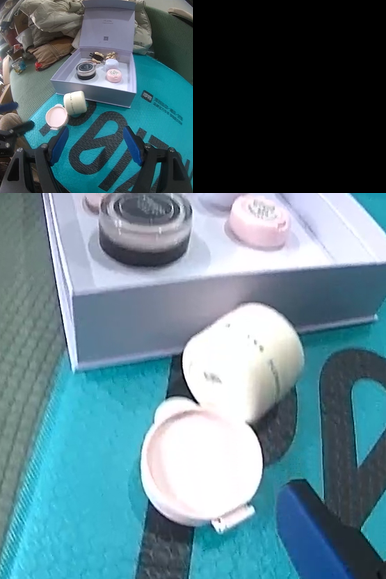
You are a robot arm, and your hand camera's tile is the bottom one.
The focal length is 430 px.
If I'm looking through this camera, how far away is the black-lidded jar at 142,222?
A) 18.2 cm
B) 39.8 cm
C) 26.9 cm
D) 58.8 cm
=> C
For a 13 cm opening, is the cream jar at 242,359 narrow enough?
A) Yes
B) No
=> A
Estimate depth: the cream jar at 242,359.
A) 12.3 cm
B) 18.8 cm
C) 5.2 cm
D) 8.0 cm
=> B
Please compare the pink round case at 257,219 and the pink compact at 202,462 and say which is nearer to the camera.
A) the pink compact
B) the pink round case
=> A
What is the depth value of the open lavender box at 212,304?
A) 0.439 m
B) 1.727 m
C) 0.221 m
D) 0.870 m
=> C
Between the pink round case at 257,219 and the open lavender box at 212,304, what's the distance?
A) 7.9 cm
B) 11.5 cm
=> B
